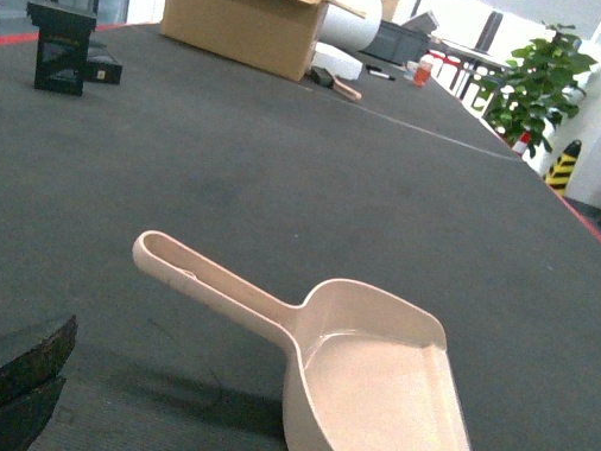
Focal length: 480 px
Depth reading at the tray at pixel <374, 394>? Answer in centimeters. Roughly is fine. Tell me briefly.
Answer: I'd say 42 cm.
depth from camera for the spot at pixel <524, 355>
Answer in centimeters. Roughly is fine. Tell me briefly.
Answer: Depth: 57 cm.
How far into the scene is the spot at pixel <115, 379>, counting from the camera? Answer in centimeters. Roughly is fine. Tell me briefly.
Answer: The camera is 34 cm from the spot at pixel <115, 379>.
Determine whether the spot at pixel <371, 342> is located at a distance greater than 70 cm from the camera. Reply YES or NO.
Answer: NO
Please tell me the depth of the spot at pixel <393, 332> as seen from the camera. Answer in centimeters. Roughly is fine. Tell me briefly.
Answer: 48 cm, roughly.
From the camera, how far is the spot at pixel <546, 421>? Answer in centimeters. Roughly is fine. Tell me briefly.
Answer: That's 47 cm.
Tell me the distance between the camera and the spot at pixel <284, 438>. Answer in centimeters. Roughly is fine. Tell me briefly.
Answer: Somewhere near 34 cm.
